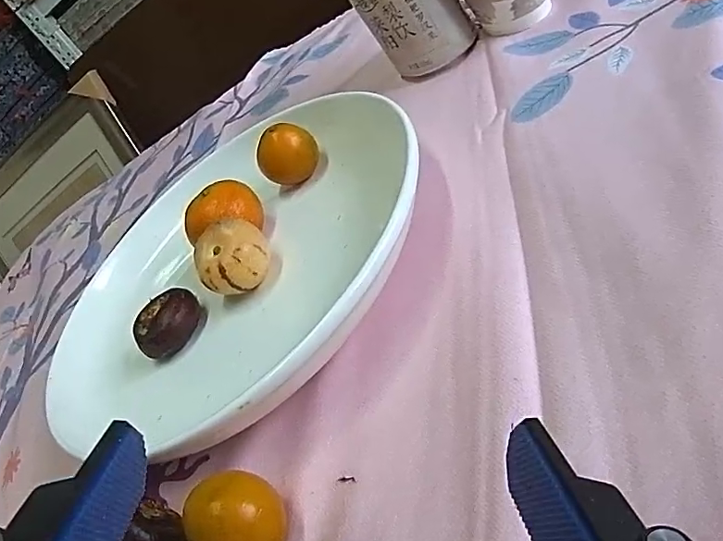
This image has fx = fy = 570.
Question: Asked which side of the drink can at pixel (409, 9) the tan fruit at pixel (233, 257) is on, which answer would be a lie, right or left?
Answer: right

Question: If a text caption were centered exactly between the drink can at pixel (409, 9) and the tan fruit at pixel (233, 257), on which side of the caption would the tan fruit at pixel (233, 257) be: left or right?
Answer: left

